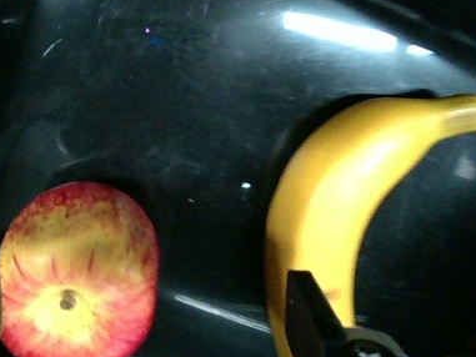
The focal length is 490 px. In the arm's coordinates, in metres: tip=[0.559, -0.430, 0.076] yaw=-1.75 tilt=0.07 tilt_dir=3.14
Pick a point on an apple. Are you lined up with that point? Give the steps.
Apple: at (79, 251)
Where the gripper would land: (146, 266)
Gap right in the image ≈ -0.025 m
Gap up in the image ≈ 0.009 m
Image right, in the arm's axes = (cos(yaw), sin(yaw)) = (cos(-1.75), sin(-1.75)) = (-0.178, -0.984)
Image up, in the arm's axes = (-sin(yaw), cos(yaw)) = (0.984, -0.178)
Move = gap right × image right + gap up × image up = -0.025 × (-0.178, -0.984) + 0.009 × (0.984, -0.178) = (0.013, 0.023) m
Target = tip + move = (0.559, -0.430) + (0.013, 0.023) = (0.572, -0.407) m
Length of the move = √(0.013² + 0.023²) = 0.026 m
Lined up (within 0.02 m)? 0.026 ≥ 0.02, so no
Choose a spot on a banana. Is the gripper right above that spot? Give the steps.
Banana: at (346, 167)
Where the gripper would land: (146, 266)
Gap right in the image ≈ 0.083 m
Gap up in the image ≈ 0.031 m
Image right, in the arm's axes = (cos(yaw), sin(yaw)) = (cos(-1.75), sin(-1.75)) = (-0.178, -0.984)
Image up, in the arm's axes = (-sin(yaw), cos(yaw)) = (0.984, -0.178)
Move = gap right × image right + gap up × image up = 0.083 × (-0.178, -0.984) + 0.031 × (0.984, -0.178) = (0.016, -0.087) m
Target = tip + move = (0.559, -0.430) + (0.016, -0.087) = (0.575, -0.517) m
Length of the move = √(0.016² + (-0.087)²) = 0.088 m
Lined up (within 0.02 m)? 0.088 ≥ 0.02, so no
